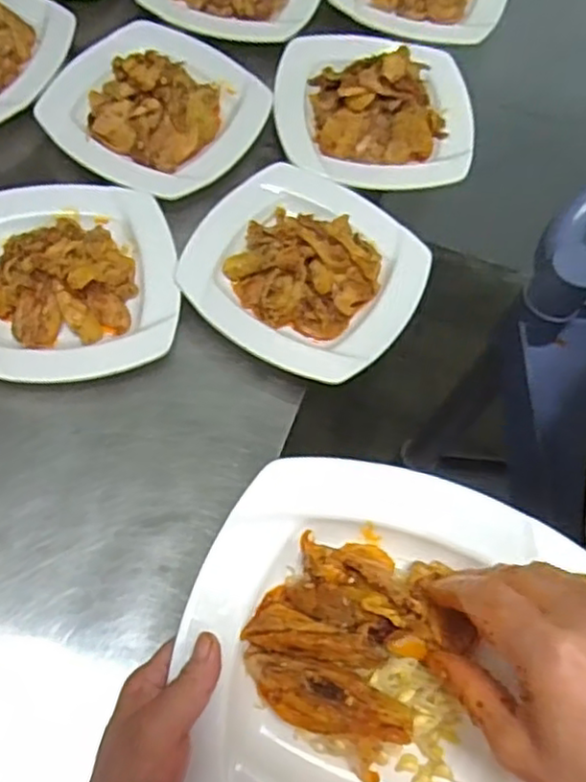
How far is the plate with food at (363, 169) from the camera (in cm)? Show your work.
Edge pixels: (273, 112), (473, 112)
Real span ≈ 20.3 cm
Apparent span = 473 − 273 = 200 px
Focal length ≈ 670 px
Depth = focal length × real span ÷ apparent span = 670 × 20.3 ÷ 200 = 68.0 cm
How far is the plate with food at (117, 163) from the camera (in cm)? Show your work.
Edge pixels: (75, 57), (235, 165)
Real span ≈ 19.3 cm
Apparent span = √((235 − 75)² + (165 − 57)²) = 193 px
Depth = focal length × real span ÷ apparent span = 670 × 19.3 ÷ 193 = 67.0 cm
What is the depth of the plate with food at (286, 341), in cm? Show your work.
Edge pixels: (210, 210), (397, 338)
Real span ≈ 20.7 cm
Apparent span = √((397 − 210)² + (338 − 210)²) = 227 px
Depth = focal length × real span ÷ apparent span = 670 × 20.7 ÷ 227 = 61.1 cm
